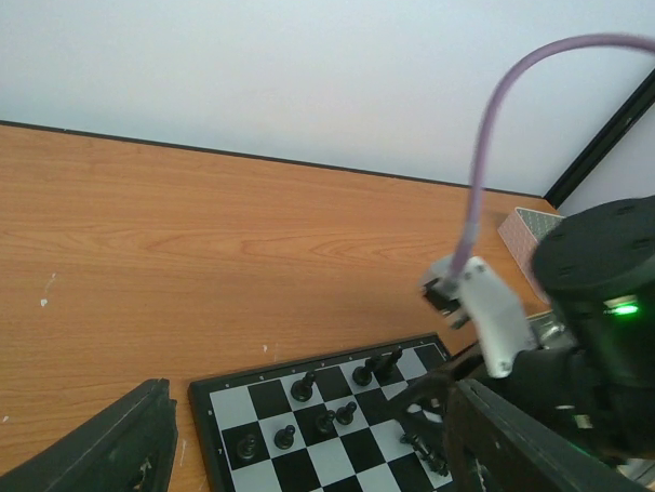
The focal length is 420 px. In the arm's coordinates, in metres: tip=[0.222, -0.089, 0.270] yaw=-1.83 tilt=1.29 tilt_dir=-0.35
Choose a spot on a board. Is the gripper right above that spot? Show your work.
Board: pixel (358, 467)
Going straight down, the gripper lands: below the picture
Offset right in the picture ≈ 0.119 m
Offset up in the picture ≈ 0.094 m
Picture right, in the arm's axes = (cos(yaw), sin(yaw)) = (cos(-1.83), sin(-1.83)) = (-0.256, -0.967)
Picture up, in the arm's axes = (-sin(yaw), cos(yaw)) = (0.967, -0.256)
Move = offset right × picture right + offset up × picture up = 0.119 × (-0.256, -0.967) + 0.094 × (0.967, -0.256) = (0.060, -0.139) m
Goal = tip + move = (0.222, -0.089) + (0.060, -0.139) = (0.282, -0.228) m
Length of the move = √(0.060² + (-0.139)²) = 0.151 m
Lined up (within 0.02 m)? 0.151 ≥ 0.02, so no
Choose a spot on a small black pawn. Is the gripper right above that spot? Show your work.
Small black pawn: pixel (344, 414)
Going straight down, the gripper lands: below the picture
Offset right in the picture ≈ 0.106 m
Offset up in the picture ≈ 0.135 m
Picture right, in the arm's axes = (cos(yaw), sin(yaw)) = (cos(-1.83), sin(-1.83)) = (-0.256, -0.967)
Picture up, in the arm's axes = (-sin(yaw), cos(yaw)) = (0.967, -0.256)
Move = offset right × picture right + offset up × picture up = 0.106 × (-0.256, -0.967) + 0.135 × (0.967, -0.256) = (0.103, -0.137) m
Goal = tip + move = (0.222, -0.089) + (0.103, -0.137) = (0.325, -0.226) m
Length of the move = √(0.103² + (-0.137)²) = 0.171 m
Lined up (within 0.02 m)? 0.171 ≥ 0.02, so no
